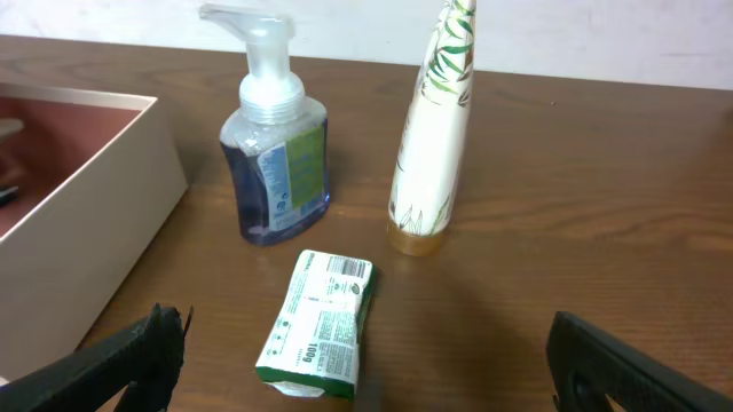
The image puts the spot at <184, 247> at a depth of 294 millimeters.
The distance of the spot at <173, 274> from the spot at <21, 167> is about 209 millimeters.
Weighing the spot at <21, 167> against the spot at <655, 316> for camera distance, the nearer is the spot at <655, 316>.
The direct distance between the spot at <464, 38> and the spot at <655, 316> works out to 242 millimeters.
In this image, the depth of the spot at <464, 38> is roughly 190 millimeters.
